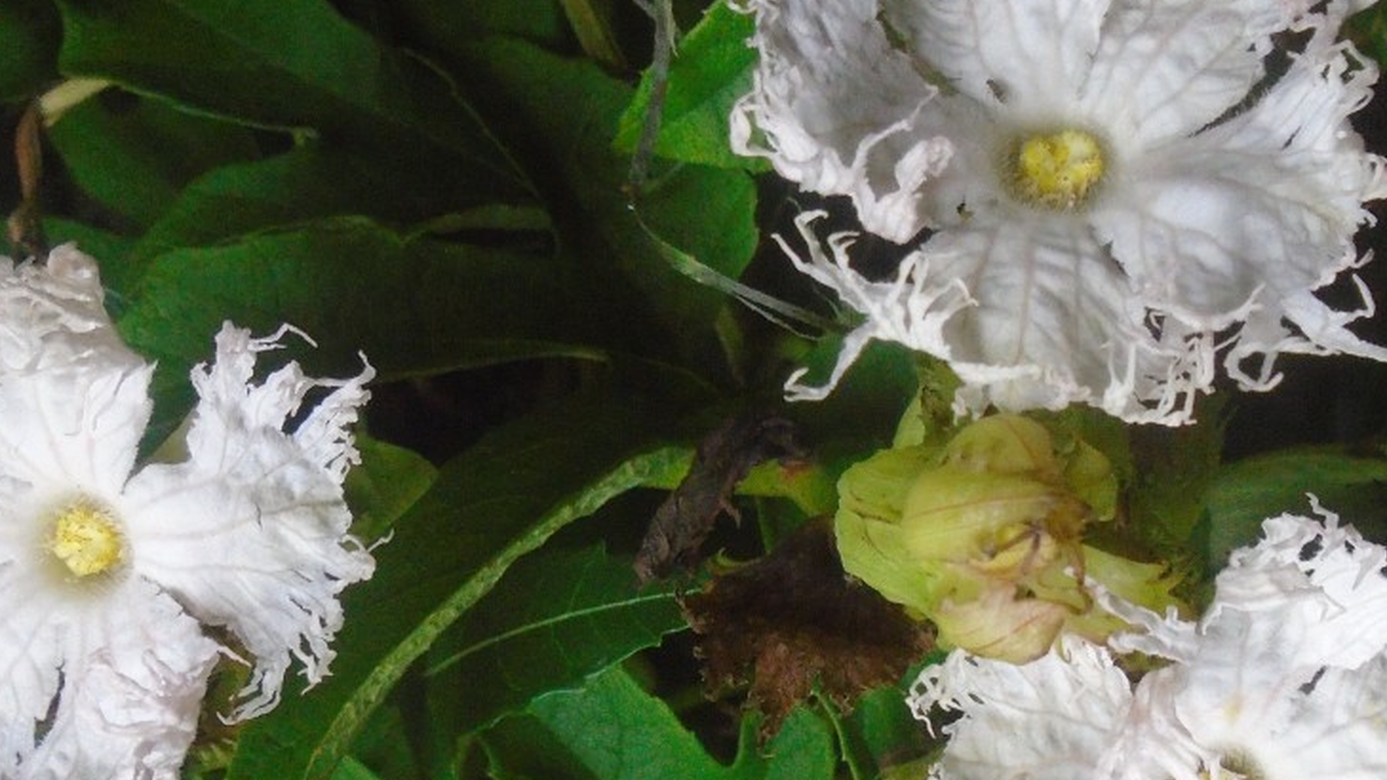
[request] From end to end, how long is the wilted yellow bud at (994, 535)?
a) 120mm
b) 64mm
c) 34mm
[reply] c
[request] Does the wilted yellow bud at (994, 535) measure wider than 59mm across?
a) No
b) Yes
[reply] a
